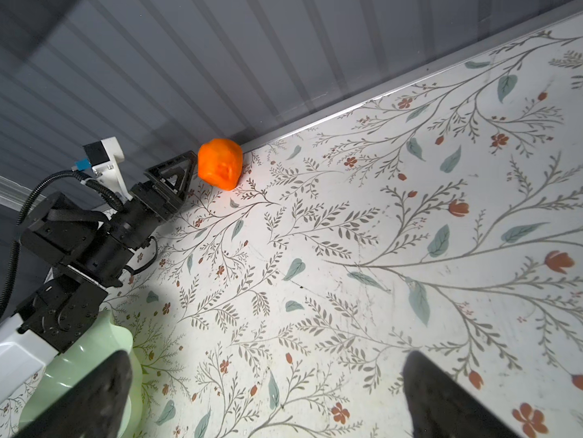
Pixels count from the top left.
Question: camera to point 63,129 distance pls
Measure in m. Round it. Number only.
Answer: 0.49

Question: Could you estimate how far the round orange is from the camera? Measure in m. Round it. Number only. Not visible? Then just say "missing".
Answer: 0.41

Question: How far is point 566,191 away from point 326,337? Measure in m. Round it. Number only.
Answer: 0.23

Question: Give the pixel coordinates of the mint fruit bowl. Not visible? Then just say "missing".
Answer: 112,332

